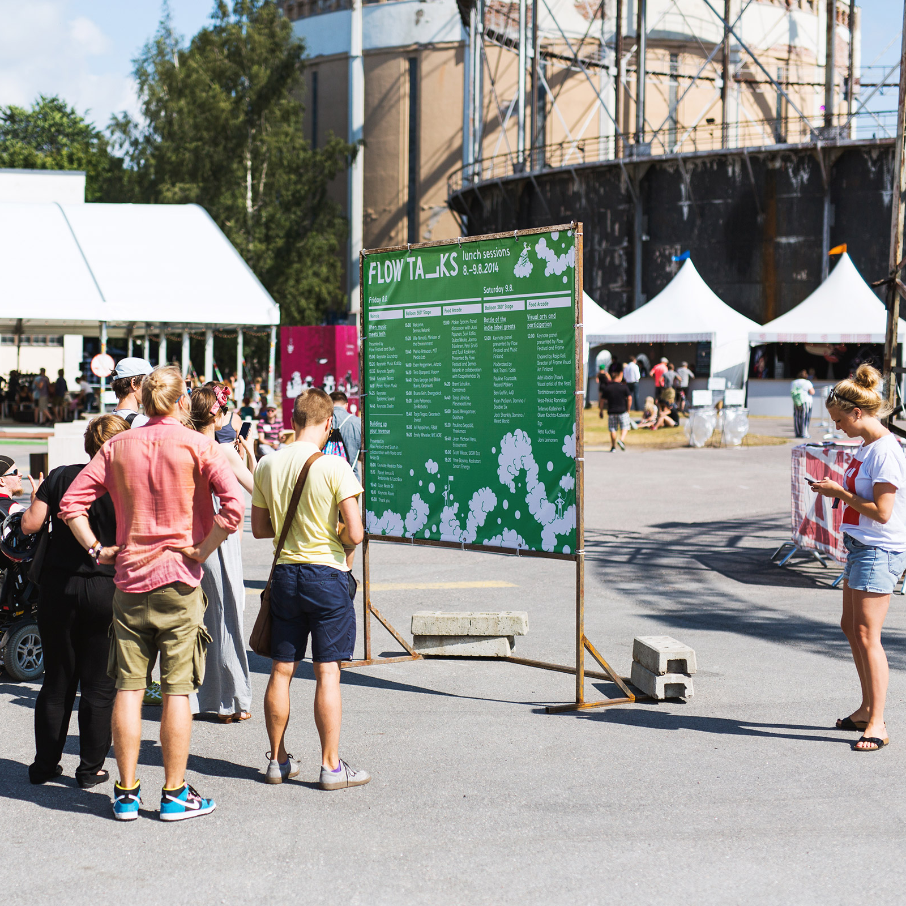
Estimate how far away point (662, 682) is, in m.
7.06
